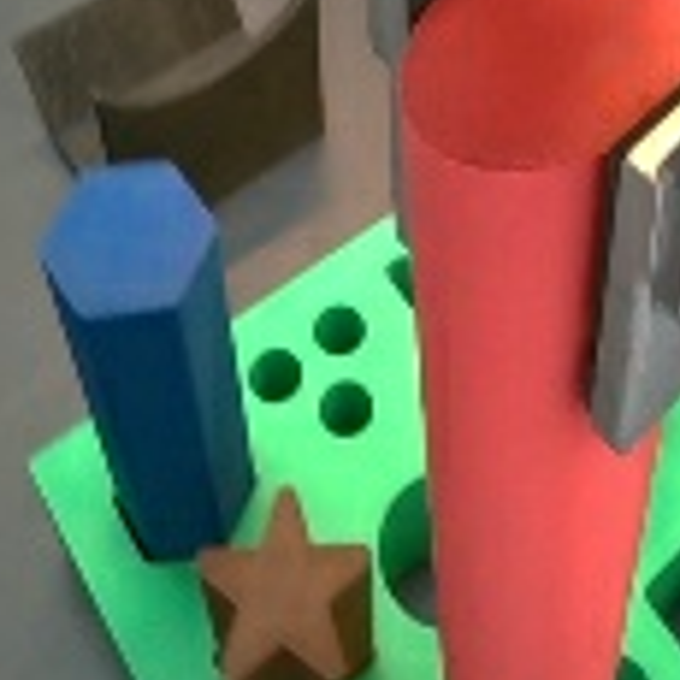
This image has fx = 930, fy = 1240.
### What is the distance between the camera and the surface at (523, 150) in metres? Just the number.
0.118

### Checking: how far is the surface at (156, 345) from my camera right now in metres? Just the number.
0.283

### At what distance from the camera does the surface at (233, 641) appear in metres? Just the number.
0.277

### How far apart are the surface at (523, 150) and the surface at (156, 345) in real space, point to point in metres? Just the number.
0.183

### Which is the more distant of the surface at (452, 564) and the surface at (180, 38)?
surface at (180, 38)

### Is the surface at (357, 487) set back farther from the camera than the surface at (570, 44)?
Yes.

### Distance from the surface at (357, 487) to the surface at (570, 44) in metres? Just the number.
0.244

